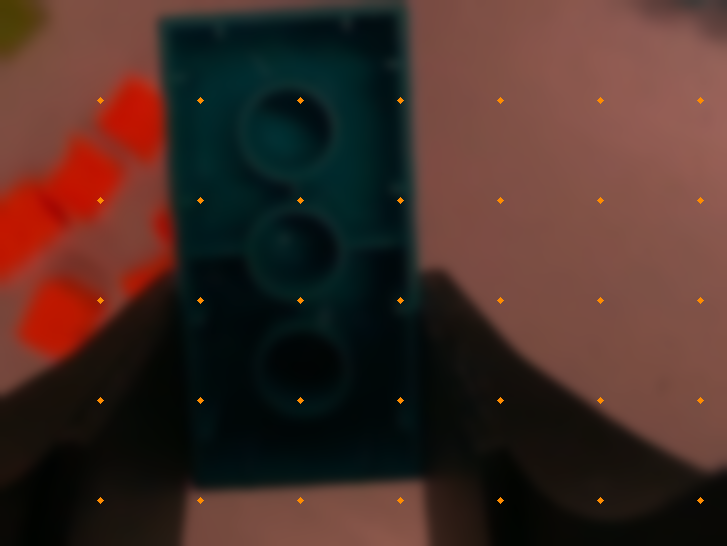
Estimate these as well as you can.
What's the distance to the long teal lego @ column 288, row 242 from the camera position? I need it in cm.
roughly 13.2 centimetres
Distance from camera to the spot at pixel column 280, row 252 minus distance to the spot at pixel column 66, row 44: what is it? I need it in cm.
roughly -11.6 centimetres
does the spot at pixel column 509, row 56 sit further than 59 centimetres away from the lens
no
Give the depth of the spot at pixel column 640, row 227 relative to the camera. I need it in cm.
roughly 23.9 centimetres
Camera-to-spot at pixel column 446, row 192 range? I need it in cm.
roughly 24.2 centimetres
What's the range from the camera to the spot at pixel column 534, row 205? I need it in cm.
roughly 24.1 centimetres
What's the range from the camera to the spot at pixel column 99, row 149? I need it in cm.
roughly 24.8 centimetres
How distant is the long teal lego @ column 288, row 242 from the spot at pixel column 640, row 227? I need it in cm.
roughly 13.1 centimetres
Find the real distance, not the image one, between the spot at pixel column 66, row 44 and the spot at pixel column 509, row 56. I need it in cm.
roughly 11.2 centimetres
